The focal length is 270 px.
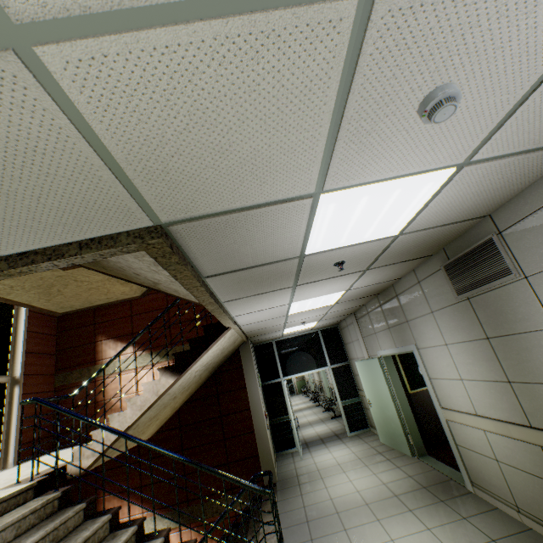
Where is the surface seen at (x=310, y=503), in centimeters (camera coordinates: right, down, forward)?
(69, 416, 487)

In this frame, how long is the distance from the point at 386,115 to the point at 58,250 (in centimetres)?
192

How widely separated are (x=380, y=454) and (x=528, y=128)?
6972 mm

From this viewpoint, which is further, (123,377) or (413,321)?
(123,377)

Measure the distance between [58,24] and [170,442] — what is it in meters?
7.67

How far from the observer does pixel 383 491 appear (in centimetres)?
466

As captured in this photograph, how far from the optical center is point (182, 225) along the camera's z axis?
5.60 feet

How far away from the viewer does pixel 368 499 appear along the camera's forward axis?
14.9 feet

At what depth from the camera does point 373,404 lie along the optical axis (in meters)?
6.97

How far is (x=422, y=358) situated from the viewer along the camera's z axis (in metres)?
4.62

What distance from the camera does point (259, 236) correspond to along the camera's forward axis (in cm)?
208

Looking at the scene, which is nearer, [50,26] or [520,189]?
[50,26]

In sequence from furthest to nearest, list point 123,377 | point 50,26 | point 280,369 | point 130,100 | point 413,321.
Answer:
1. point 280,369
2. point 123,377
3. point 413,321
4. point 130,100
5. point 50,26

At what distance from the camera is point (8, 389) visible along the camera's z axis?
586 centimetres

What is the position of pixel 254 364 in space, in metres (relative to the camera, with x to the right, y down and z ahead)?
(-0.46, 2.58, 7.55)

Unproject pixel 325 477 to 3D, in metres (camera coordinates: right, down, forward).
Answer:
(1.15, 4.39, 5.79)

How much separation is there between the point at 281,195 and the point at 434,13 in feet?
3.21

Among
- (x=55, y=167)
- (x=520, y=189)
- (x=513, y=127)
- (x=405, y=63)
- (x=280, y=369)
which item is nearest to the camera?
(x=405, y=63)

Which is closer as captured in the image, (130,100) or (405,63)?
(130,100)

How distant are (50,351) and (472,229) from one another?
9.23 meters

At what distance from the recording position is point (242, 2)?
0.77m

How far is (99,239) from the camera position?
1633mm

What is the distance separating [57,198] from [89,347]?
749cm
